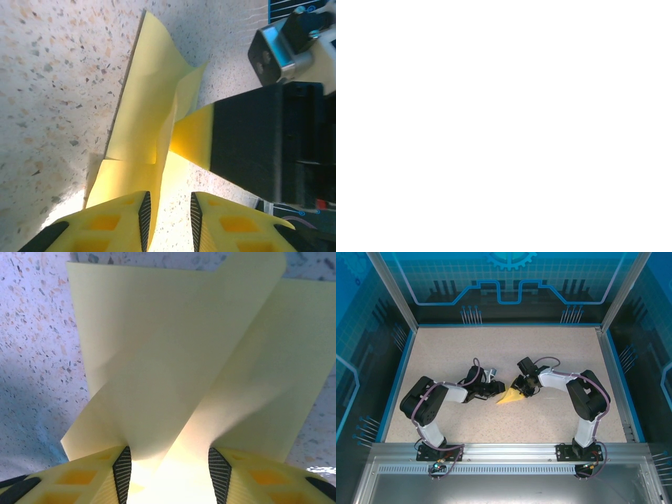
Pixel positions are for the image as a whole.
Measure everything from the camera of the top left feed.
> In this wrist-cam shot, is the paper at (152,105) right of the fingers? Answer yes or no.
No.
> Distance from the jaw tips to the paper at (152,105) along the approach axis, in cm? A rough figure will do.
Roughly 7cm ahead of the tips.
